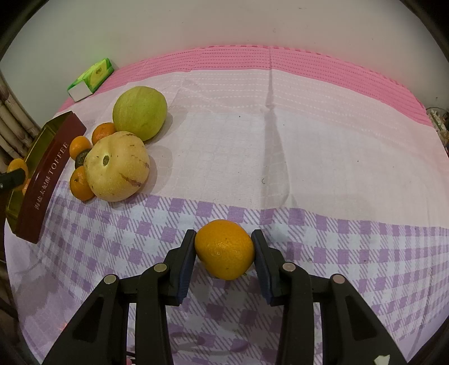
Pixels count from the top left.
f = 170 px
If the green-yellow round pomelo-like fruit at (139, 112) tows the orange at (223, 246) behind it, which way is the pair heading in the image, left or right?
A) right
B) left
B)
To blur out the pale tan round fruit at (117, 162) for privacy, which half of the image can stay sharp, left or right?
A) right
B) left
A)
